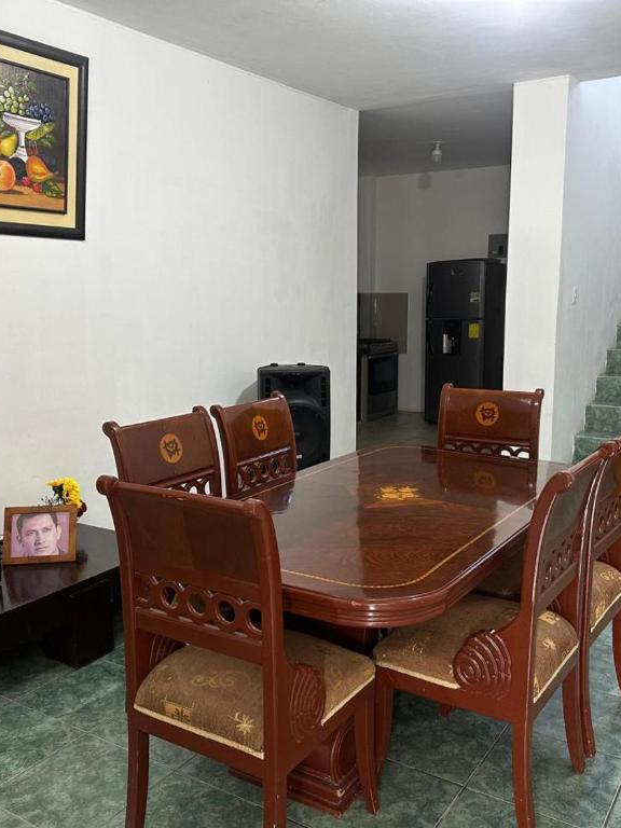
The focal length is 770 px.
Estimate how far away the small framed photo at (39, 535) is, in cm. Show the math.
Edge pixels: (2, 535), (77, 535)
Physical span ≈ 28.1 cm
Span in the image = 77 - 2 = 75 px
Distance = focal length * physical span / span in the image = 770 * 28.1 / 75 = 288.5 cm
